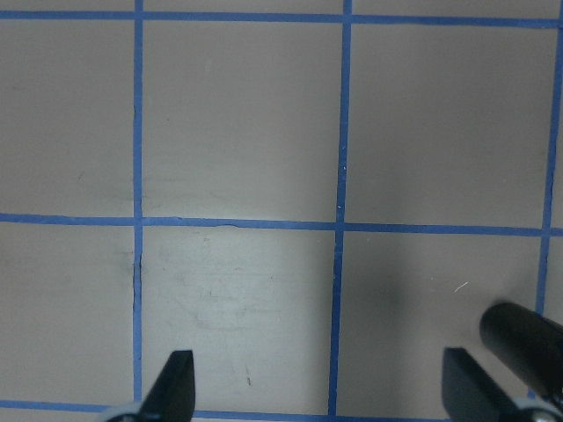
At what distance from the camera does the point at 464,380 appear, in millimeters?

127 millimeters.

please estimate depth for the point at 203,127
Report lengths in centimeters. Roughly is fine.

48 centimeters.

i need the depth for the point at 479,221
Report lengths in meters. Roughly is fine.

0.47 meters.

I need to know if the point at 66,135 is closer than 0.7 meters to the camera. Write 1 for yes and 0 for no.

1

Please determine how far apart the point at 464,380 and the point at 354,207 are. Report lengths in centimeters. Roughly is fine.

36 centimeters.

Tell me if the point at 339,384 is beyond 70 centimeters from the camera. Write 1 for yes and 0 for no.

0

